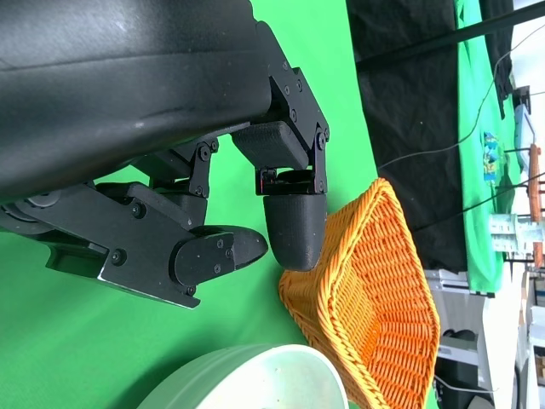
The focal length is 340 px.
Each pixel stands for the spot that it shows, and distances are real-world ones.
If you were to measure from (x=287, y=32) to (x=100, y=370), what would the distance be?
0.375m

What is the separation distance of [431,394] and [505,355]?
27.14 inches

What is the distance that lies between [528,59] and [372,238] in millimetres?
1571

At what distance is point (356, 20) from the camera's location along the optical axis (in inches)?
29.53

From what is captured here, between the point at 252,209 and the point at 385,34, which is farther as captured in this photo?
the point at 385,34

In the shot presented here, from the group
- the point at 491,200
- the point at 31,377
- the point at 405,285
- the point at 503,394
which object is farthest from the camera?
the point at 503,394

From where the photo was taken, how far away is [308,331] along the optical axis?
361mm

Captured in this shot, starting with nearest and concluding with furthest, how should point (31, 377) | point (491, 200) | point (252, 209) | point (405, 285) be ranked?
point (31, 377)
point (252, 209)
point (405, 285)
point (491, 200)

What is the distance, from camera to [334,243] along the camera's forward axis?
1.077ft

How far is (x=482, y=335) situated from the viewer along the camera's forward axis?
100.1cm

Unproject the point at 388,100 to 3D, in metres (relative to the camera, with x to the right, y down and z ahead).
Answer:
(0.265, -0.253, 0.797)

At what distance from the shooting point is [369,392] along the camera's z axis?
0.315m

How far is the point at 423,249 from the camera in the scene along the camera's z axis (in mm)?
946

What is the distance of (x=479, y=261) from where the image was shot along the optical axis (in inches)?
33.99

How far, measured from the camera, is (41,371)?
0.199 m

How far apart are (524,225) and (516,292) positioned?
807mm

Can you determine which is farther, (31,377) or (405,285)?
(405,285)

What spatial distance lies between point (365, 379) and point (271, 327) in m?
0.104

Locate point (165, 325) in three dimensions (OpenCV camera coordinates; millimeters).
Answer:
(-88, 93, 259)

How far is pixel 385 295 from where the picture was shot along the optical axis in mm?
488

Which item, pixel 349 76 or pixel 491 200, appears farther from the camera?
pixel 491 200

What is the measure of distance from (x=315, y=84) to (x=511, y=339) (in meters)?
1.405

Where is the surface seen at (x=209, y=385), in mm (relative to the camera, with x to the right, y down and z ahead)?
(-40, 105, 192)
